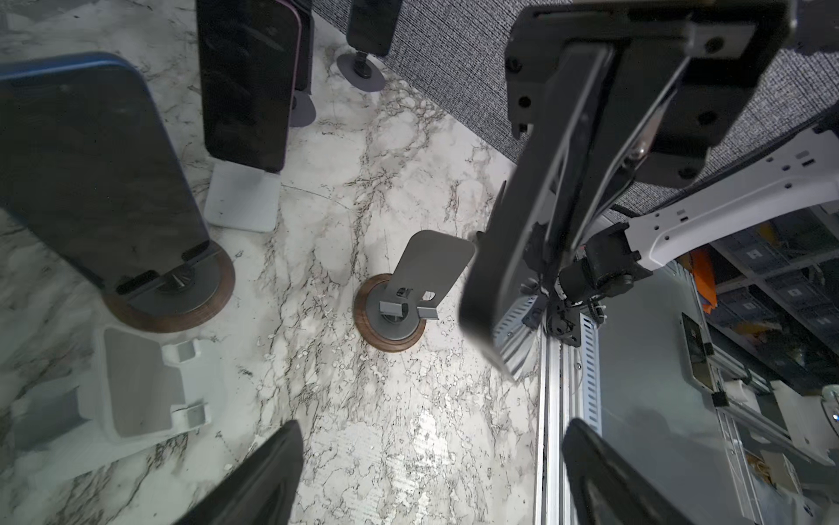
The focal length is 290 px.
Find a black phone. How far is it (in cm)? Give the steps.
Position in the image: (374, 35)
Edge pixels: (350, 18), (395, 29)
Apparent span = √((395 − 350)² + (29 − 18)²) = 46 px
True span ≈ 6.7 cm
Depth = focal length × true span ÷ apparent span = 290 × 6.7 ÷ 46 = 42.2 cm
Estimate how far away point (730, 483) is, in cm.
56.3
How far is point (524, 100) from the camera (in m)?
0.164
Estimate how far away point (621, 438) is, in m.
0.468
